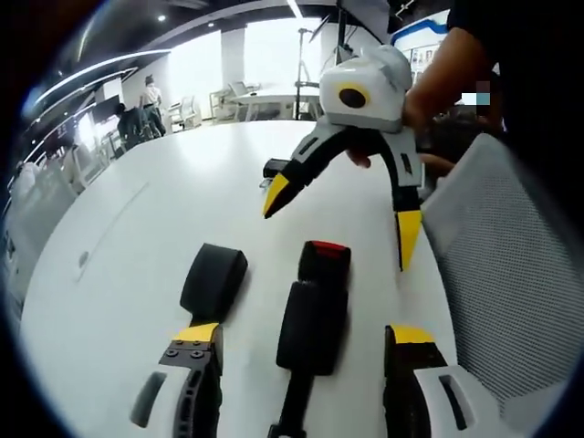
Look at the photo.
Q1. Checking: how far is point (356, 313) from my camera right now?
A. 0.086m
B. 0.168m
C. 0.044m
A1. B

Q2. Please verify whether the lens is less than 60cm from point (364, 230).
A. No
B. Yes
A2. B

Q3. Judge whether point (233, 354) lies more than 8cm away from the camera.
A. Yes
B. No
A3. A

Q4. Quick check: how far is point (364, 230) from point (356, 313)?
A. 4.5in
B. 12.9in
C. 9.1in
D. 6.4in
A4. A

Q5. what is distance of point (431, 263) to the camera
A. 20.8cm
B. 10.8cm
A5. A

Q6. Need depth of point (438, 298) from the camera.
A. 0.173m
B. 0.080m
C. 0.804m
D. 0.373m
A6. A

